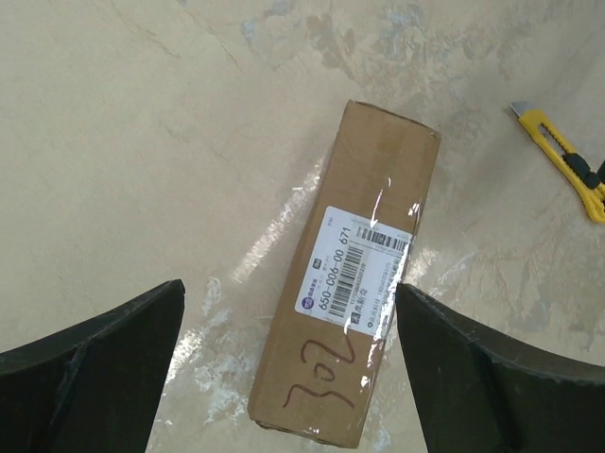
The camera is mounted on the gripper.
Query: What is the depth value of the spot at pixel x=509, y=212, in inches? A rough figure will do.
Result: 14 in
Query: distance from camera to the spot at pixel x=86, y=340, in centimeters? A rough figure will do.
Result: 9 cm
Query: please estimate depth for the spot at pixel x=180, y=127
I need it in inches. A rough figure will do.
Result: 13 in
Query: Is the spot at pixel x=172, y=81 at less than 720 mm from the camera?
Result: yes
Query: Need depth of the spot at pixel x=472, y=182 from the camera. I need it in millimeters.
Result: 344 mm
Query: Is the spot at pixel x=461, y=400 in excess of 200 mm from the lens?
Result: no
